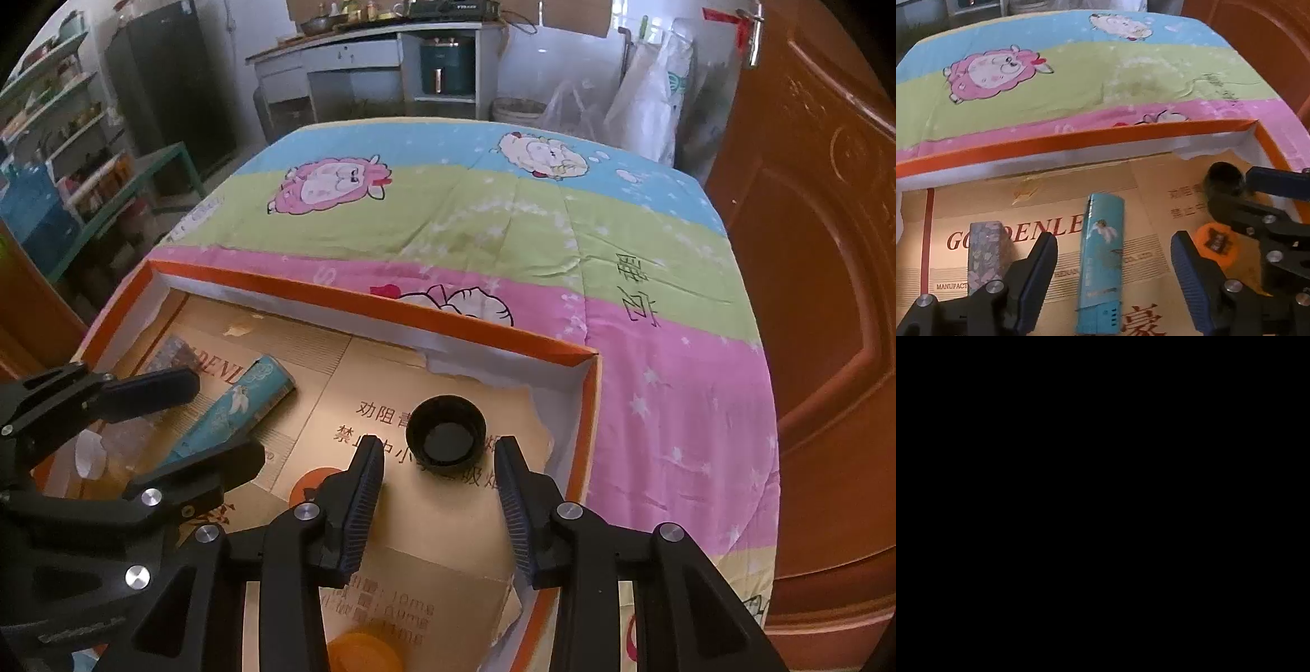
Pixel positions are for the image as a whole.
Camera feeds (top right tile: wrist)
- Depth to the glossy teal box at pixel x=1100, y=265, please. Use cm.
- Its depth is about 12.1 centimetres.
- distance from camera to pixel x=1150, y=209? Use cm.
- Roughly 15.6 centimetres from the viewpoint.
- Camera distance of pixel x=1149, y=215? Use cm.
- The camera is 15.3 centimetres from pixel x=1149, y=215.
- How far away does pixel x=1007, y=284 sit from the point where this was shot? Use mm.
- Depth: 78 millimetres.
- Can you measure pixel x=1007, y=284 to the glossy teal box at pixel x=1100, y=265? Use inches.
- About 2.1 inches, straight-line.
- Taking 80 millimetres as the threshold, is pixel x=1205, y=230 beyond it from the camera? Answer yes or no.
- Yes
